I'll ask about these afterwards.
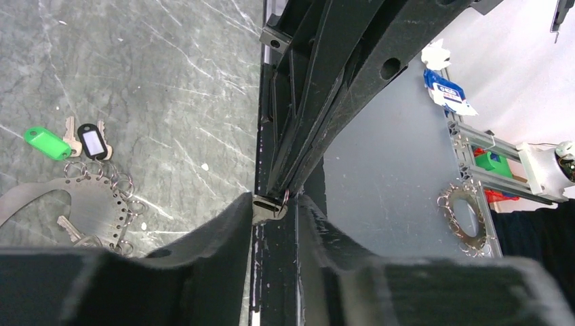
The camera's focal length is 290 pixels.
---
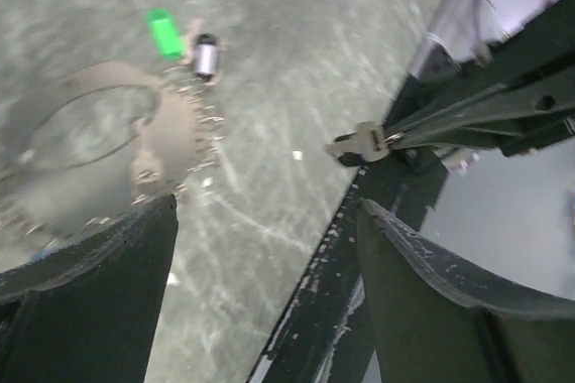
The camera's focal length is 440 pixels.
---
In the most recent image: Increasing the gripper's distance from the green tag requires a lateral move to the right.
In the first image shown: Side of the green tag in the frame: left.
